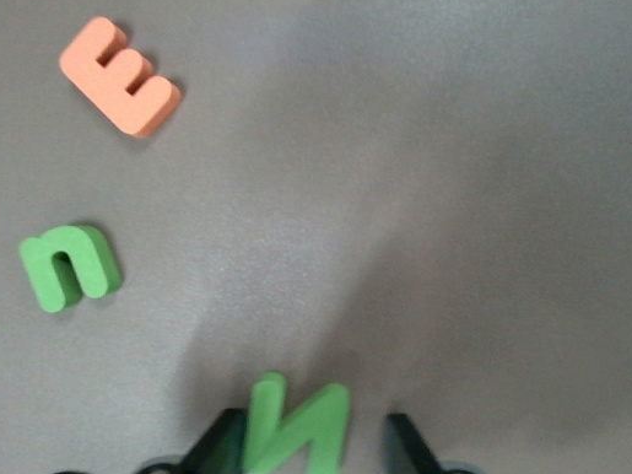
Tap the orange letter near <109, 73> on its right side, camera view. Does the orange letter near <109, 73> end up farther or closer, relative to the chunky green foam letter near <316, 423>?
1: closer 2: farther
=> 2
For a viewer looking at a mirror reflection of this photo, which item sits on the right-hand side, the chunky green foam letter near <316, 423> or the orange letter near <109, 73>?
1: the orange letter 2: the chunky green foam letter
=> 1
